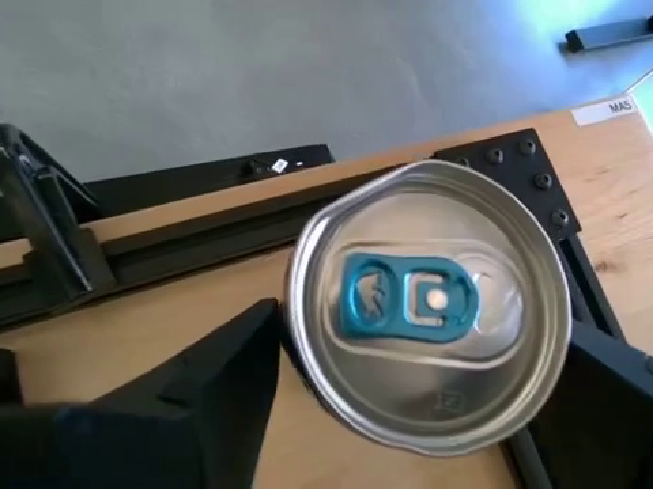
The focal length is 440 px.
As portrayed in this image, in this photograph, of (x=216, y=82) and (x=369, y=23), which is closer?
(x=216, y=82)

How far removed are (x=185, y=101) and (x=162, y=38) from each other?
197 millimetres

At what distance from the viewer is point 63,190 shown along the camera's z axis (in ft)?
0.62

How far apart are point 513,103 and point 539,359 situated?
1.42 meters

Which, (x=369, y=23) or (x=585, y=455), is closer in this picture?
(x=585, y=455)

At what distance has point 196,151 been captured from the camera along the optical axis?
1.12 m

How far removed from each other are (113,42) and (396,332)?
4.386 ft

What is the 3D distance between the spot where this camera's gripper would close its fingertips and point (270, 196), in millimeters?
122

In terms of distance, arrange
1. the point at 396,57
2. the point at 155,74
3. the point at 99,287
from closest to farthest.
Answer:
the point at 99,287 < the point at 155,74 < the point at 396,57

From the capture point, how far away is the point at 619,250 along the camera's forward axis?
0.24 metres

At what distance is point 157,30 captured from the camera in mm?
1201

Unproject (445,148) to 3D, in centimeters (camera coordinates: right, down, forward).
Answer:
(6.6, -5.3, 23.8)

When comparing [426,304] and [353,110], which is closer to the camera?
[426,304]

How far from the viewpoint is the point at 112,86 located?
1136 mm

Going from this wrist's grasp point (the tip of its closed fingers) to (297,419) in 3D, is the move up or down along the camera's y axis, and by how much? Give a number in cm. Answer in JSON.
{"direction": "down", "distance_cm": 5.8}

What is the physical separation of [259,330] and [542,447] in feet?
0.56

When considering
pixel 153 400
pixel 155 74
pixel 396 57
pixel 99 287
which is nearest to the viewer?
pixel 153 400

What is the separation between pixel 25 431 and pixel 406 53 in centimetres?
141.6

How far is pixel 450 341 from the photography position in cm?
7.9

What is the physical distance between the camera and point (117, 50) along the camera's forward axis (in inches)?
45.93

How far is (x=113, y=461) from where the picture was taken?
45 mm

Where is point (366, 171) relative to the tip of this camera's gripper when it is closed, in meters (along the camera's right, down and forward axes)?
(0.001, -0.056, 0.117)

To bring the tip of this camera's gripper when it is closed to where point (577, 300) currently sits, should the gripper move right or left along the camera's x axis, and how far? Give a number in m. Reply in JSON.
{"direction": "right", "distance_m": 0.108}

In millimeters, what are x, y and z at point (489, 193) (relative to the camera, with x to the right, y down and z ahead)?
(33, -10, 86)

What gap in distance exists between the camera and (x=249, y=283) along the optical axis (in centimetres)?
20.8

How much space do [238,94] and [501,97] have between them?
0.78m

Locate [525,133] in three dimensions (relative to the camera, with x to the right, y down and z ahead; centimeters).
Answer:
(10.5, -5.9, 22.5)
